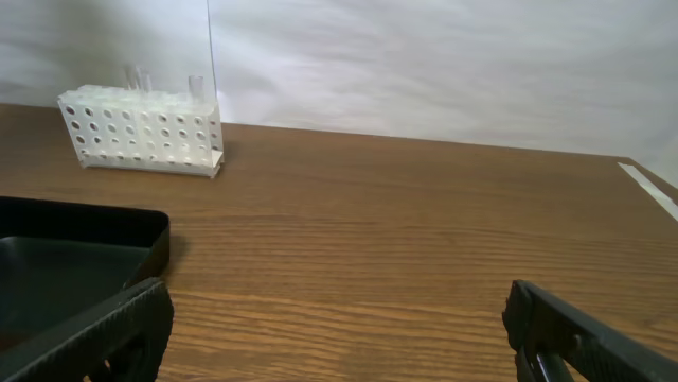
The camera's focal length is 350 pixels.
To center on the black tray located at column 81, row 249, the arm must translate left.
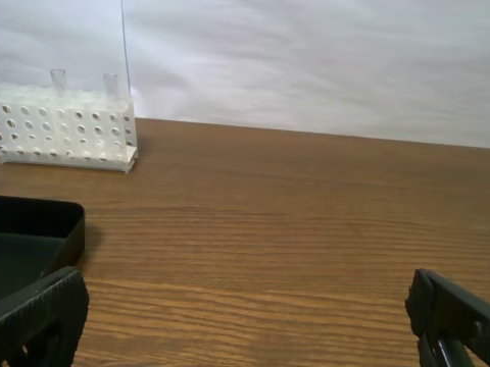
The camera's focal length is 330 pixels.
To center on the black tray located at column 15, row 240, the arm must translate left.
